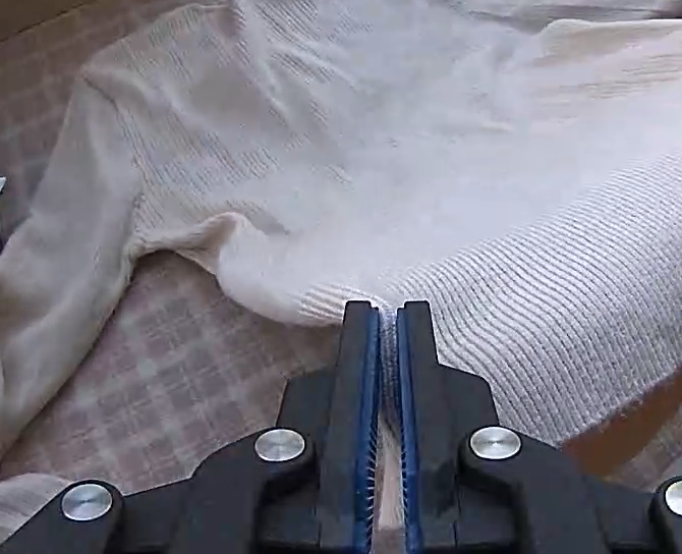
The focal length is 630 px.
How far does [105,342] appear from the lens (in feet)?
1.238

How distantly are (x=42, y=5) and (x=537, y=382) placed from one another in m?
0.560

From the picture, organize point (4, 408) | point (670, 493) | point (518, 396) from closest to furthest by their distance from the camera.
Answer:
point (670, 493)
point (518, 396)
point (4, 408)

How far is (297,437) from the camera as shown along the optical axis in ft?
0.276

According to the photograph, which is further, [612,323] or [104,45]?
[104,45]

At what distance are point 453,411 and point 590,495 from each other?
28mm

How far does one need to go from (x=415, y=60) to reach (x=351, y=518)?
458 millimetres

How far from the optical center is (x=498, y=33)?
19.51 inches

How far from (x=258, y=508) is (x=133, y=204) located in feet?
1.244

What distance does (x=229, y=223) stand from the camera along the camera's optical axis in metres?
0.408

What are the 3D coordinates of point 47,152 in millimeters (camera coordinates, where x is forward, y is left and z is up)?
(436, 228, 86)

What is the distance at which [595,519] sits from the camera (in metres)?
0.066

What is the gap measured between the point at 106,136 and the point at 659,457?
446 millimetres

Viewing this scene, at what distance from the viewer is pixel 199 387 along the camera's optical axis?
368 millimetres

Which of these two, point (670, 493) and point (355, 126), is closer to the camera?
point (670, 493)

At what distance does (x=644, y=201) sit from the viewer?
0.152 m

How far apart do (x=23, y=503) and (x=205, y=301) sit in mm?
176

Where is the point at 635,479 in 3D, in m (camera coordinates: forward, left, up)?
(0.341, -0.175, -0.132)

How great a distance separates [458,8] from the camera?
1.669ft

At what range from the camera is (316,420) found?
93 millimetres

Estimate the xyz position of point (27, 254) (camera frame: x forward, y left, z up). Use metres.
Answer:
(0.400, 0.219, 0.008)

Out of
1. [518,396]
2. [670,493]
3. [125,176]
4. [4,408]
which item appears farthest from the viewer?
[125,176]

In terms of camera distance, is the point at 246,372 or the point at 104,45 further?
the point at 104,45
